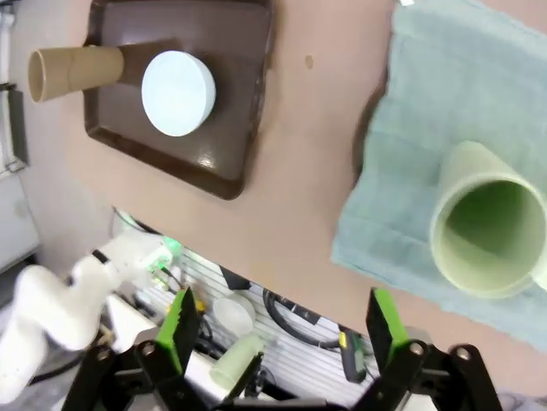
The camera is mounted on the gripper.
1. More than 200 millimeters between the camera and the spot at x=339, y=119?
yes
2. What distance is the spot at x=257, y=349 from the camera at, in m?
Somewhere near 0.783 meters.
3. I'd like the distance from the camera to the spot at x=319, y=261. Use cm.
It's about 44.5 centimeters away.
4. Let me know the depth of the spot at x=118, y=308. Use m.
Its depth is about 1.055 meters.
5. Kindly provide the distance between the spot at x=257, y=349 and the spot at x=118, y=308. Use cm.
Roughly 60.8 centimeters.
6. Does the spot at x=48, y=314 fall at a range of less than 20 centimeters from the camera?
no
